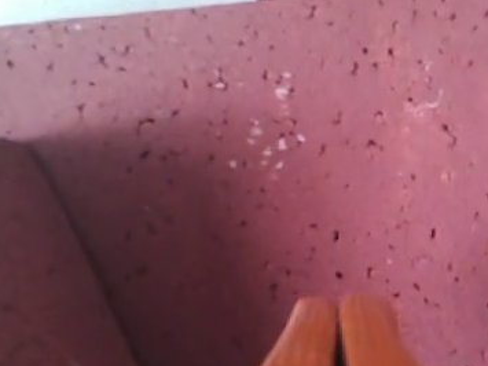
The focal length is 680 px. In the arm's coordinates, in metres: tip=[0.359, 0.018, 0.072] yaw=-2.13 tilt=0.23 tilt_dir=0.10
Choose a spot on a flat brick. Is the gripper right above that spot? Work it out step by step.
Flat brick: pixel (484, 169)
Going straight down, the gripper lands at: (365, 266)
Error right in the image ≈ 0.027 m
Error up in the image ≈ 0.025 m
Image right, in the arm's axes = (cos(yaw), sin(yaw)) = (cos(-2.13), sin(-2.13)) = (-0.531, -0.848)
Image up, in the arm's axes = (-sin(yaw), cos(yaw)) = (0.848, -0.531)
Move = error right * image right + error up * image up = 0.027 * (-0.531, -0.848) + 0.025 * (0.848, -0.531) = (0.007, -0.036) m
New position = tip + move = (0.359, 0.018) + (0.007, -0.036) = (0.366, -0.018) m
Length of the move = sqrt(0.007^2 + (-0.036)^2) = 0.037 m
Lined up (within 0.02 m)? 0.037 >= 0.02, so no
